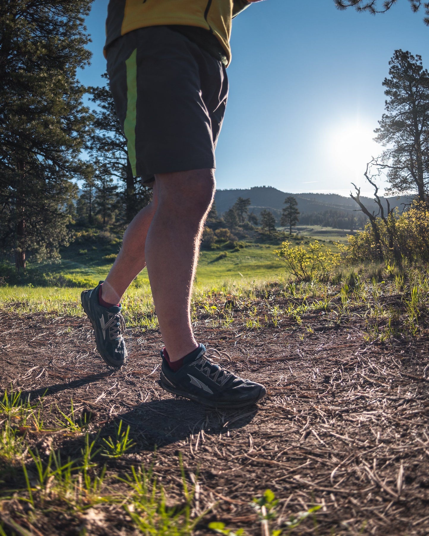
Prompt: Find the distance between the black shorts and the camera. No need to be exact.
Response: Close to 0.98 m.

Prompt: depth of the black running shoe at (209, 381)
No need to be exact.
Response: Roughly 0.99 m.

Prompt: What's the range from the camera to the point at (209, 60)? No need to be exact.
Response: I'd estimate 1.09 m.

